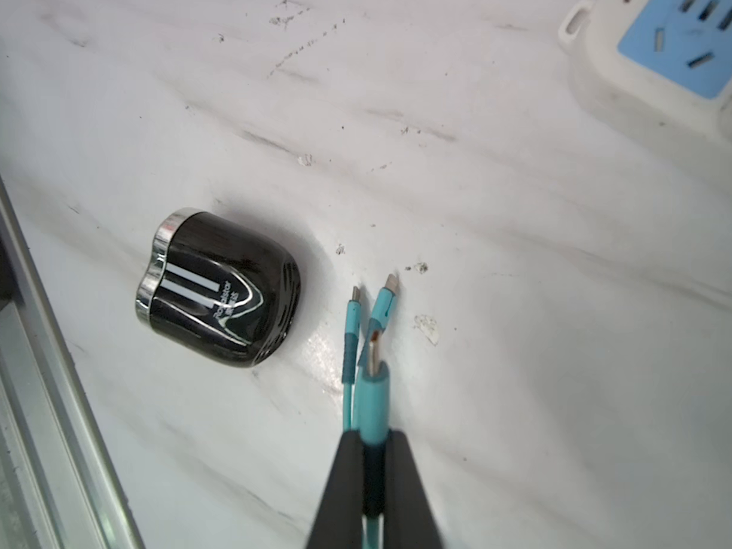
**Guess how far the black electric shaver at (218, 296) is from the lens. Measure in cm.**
16.5

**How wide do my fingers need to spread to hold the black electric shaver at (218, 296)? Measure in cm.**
6.7

